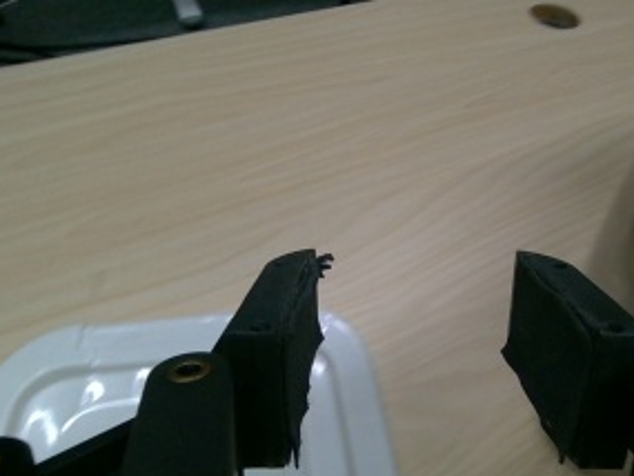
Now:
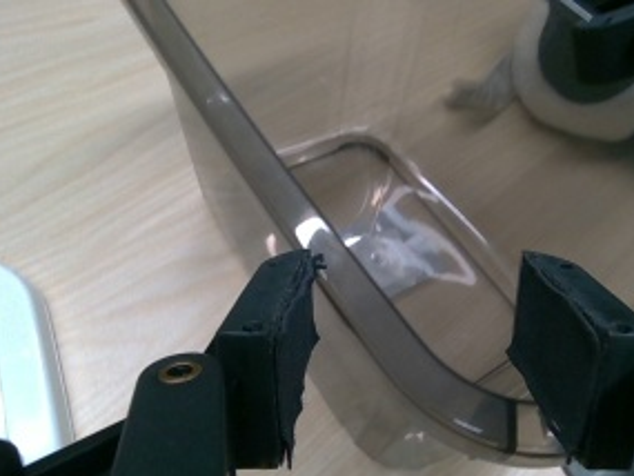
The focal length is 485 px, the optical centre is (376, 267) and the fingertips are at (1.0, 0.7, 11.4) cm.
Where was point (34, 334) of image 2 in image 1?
[373, 396]
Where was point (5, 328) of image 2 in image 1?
[349, 386]
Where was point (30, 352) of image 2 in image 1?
[372, 415]
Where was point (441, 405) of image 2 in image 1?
out of view
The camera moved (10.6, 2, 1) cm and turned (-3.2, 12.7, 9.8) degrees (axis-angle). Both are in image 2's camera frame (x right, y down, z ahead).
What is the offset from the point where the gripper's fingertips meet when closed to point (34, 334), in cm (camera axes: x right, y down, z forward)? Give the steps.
Same point in image 1: (373, 396)
Lens distortion: small
Corrected for the turn = (373, 396) rotated by (3.2, -12.7, -9.8) degrees = (285, 378)
Disparity in x = 285 - 34 = 251 px
Pixels from centre = 285 - 376 = -91 px
Depth = (focal length * move right - pixels from centre * move ahead) / disparity = (485 * 10.6 - (-91) * 1) / 251 = (5141 - (-91)) / 251 = 5232 / 251 = 20.8 cm
Right of the camera = (x - centre x) * depth / focal length = (34 - 376) * 20.8 / 485 = -14.7 cm
Down from the camera = (y - centre y) * depth / focal length = (334 - 267) * 20.8 / 485 = 2.9 cm
From the fingertips = (right, down, depth) - fingertips = (-14.7, 2.9, 20.8) - (1.0, 0.7, 11.4) = (-15.7, 2.2, 9.4) cm
Is that point where the fingertips would close? no
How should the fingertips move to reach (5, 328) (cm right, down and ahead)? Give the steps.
Same point in image 1: (349, 386)
Lens distortion: small
Corrected for the turn = (349, 386) rotated by (3.2, -12.7, -9.8) degrees = (259, 373)
Disparity in x = 259 - 5 = 254 px
Pixels from centre = 259 - 376 = -117 px
Depth = (focal length * move right - pixels from centre * move ahead) / disparity = (485 * 10.6 - (-117) * 1) / 254 = (5141 - (-117)) / 254 = 5258 / 254 = 20.7 cm
Right of the camera ≈ -16.0 cm
Down from the camera ≈ 2.6 cm
From the fingertips = (right, down, depth) - fingertips = (-16.0, 2.6, 20.7) - (1.0, 0.7, 11.4) = (-17.0, 1.9, 9.3) cm
Is that point where the fingertips would close? no
